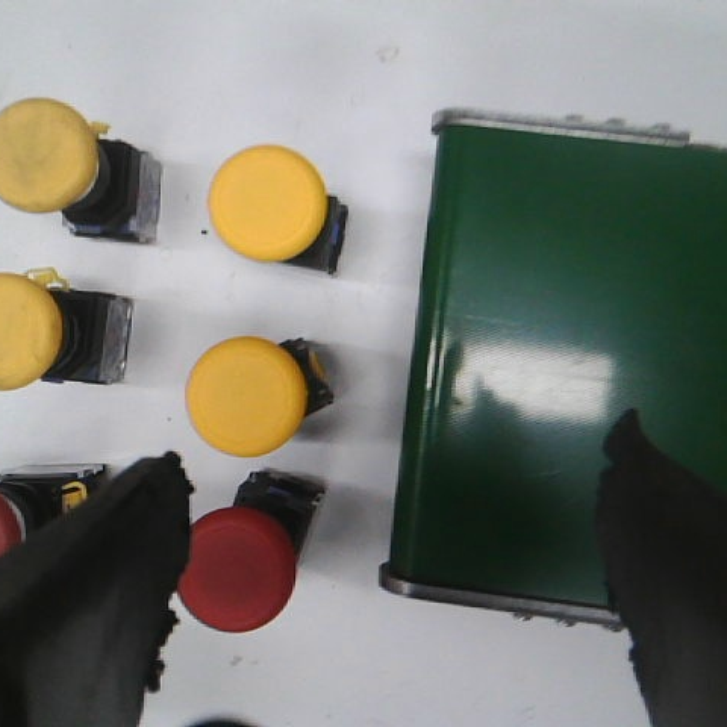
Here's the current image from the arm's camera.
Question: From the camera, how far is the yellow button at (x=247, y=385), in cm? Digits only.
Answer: 24

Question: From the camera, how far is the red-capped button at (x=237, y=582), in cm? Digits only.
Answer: 23

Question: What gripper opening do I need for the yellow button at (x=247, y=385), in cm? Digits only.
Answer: 4

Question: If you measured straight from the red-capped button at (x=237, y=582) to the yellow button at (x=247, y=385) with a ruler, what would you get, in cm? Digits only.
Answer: 6

